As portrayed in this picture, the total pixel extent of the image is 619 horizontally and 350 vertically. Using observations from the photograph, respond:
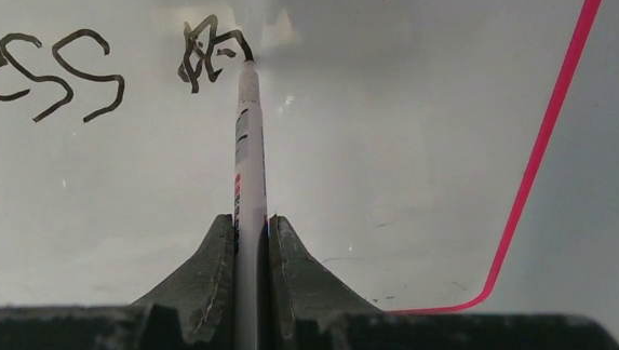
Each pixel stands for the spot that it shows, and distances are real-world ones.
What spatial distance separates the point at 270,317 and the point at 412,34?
0.129 metres

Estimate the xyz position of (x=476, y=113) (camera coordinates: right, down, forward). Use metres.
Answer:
(0.075, -0.028, 0.219)

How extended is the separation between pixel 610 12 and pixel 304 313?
0.402 m

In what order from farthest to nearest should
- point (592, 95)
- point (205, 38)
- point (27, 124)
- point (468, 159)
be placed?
point (592, 95)
point (468, 159)
point (27, 124)
point (205, 38)

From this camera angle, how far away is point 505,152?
9.33 inches

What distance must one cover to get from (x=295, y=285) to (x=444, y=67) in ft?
0.466

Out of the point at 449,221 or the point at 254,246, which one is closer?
the point at 254,246

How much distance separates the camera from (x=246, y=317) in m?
0.105

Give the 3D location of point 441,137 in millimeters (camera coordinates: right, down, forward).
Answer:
(61, -18, 227)

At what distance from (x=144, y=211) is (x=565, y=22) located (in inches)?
8.35

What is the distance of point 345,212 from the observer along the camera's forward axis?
0.847 ft

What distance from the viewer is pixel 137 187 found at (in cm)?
23.3

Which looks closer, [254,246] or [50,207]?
[254,246]

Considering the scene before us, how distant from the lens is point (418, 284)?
1.035 ft

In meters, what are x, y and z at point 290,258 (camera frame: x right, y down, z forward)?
(-0.005, 0.019, 0.103)

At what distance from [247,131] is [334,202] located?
98 mm

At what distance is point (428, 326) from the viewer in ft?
0.114

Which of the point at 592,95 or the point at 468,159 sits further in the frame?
the point at 592,95

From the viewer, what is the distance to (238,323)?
10.4 cm

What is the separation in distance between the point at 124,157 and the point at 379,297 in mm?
194

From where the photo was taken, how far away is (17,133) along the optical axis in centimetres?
20.3

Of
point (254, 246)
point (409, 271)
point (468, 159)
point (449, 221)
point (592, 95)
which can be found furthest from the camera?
point (592, 95)

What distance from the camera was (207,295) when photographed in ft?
0.272
